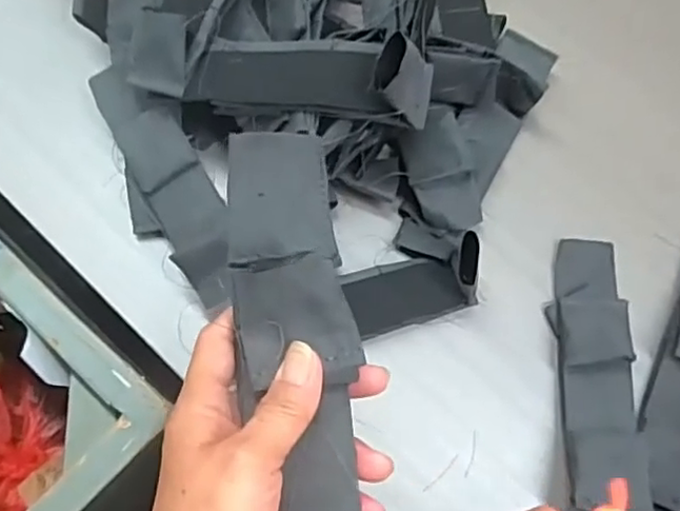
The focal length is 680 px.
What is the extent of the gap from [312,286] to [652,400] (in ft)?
1.074

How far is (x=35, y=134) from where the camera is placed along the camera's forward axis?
20.97 inches

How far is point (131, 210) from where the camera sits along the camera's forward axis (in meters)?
0.504

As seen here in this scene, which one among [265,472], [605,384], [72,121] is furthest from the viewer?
[72,121]

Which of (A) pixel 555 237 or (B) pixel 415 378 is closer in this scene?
(B) pixel 415 378

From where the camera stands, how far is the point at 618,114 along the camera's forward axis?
23.17 inches

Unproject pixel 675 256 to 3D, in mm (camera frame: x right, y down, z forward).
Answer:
(254, 2, 530)

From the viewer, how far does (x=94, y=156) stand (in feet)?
1.717

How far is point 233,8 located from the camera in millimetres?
500

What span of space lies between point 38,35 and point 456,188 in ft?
1.183

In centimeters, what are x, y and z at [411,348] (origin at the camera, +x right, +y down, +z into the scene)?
(5.1, 6.7, 49.0)

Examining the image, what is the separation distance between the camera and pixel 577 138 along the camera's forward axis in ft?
1.880

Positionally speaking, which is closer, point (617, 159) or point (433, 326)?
point (433, 326)

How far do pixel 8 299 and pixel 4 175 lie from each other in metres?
0.102

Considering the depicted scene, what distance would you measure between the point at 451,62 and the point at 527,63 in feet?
0.284

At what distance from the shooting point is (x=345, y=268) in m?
0.493

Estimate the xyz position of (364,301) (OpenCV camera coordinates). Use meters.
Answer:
(0.017, 0.033, 0.482)

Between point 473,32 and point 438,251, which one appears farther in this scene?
point 473,32

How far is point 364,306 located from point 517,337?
116mm

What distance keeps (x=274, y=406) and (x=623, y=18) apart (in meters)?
0.540

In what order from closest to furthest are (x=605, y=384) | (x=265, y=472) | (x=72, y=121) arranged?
(x=265, y=472) → (x=605, y=384) → (x=72, y=121)

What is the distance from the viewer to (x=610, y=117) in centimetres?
58.7

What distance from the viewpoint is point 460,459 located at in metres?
0.465
